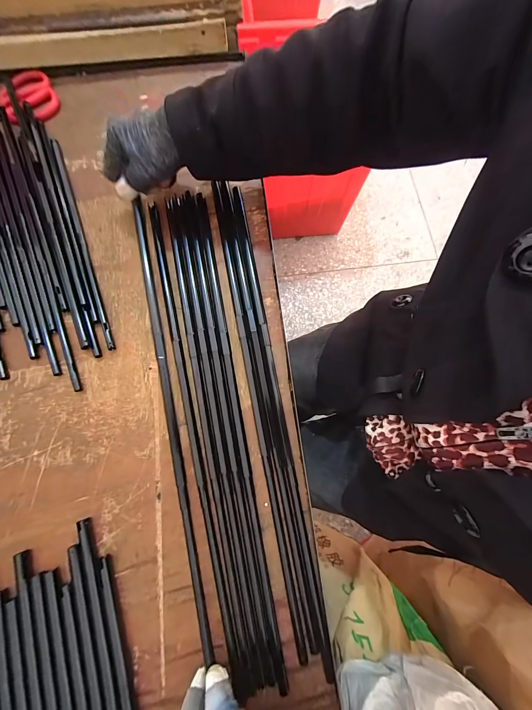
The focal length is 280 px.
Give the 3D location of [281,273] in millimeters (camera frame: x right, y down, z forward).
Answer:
(59, -312, 1063)

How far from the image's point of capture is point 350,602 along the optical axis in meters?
0.445

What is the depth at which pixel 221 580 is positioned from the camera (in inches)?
10.65

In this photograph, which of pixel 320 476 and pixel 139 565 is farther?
pixel 320 476

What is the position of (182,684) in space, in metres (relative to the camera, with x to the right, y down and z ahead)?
(-0.075, 0.295, 0.250)

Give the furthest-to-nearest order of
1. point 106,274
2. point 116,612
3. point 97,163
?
point 97,163 → point 106,274 → point 116,612

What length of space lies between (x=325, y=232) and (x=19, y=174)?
934 mm

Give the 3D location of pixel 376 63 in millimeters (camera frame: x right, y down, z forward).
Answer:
(89, -236, 226)

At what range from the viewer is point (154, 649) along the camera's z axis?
0.260 metres

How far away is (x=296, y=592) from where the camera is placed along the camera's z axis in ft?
0.888

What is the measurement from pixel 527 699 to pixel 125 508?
0.491 metres

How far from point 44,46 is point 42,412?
533 millimetres

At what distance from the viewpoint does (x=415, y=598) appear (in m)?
0.500

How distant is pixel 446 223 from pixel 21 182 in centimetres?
127.7

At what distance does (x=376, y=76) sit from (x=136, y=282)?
315 millimetres

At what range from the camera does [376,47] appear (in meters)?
0.221

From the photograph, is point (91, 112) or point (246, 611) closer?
point (246, 611)

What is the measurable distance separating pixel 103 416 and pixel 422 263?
3.809ft

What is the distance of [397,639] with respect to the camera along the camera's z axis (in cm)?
40.1

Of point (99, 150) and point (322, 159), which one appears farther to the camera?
point (99, 150)

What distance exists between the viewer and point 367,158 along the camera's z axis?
0.288m

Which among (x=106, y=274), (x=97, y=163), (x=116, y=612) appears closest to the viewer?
(x=116, y=612)

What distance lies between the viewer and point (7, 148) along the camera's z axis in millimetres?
404
